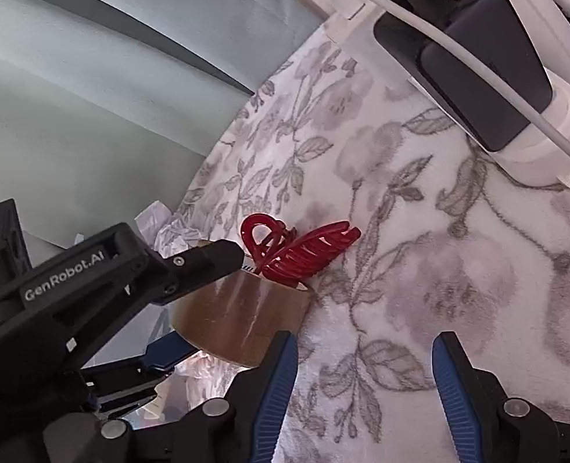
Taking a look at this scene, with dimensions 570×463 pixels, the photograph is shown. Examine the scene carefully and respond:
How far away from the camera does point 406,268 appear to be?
0.594 feet

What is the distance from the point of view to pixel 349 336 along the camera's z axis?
0.199 meters

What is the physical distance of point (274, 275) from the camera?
0.235m

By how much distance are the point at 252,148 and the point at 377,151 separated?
0.214 metres

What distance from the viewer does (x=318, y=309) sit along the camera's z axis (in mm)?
230

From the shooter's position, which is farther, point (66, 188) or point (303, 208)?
point (66, 188)

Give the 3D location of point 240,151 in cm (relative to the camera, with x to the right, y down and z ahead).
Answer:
(-5.8, -10.0, 44.2)

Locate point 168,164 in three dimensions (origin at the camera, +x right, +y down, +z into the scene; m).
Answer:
(-0.175, -0.097, 0.502)

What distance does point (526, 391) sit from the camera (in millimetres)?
108

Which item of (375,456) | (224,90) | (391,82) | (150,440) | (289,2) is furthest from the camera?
(224,90)

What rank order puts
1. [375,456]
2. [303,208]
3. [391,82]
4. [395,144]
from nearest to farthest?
[375,456], [391,82], [395,144], [303,208]

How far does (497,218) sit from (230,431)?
14.2 centimetres

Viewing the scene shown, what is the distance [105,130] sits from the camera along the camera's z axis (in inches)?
16.94

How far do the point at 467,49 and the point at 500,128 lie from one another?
43 mm

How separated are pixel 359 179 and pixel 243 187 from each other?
19.0cm

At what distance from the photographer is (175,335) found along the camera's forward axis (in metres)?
0.207

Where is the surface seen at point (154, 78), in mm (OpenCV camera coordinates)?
(-164, -181, 381)

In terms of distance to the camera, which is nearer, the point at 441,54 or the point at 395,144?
the point at 441,54

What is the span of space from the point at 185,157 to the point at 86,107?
0.550 feet

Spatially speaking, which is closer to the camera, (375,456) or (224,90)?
(375,456)

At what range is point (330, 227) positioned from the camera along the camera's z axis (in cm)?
21.8

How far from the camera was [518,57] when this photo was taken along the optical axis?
9.4cm

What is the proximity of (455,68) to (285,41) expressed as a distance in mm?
359
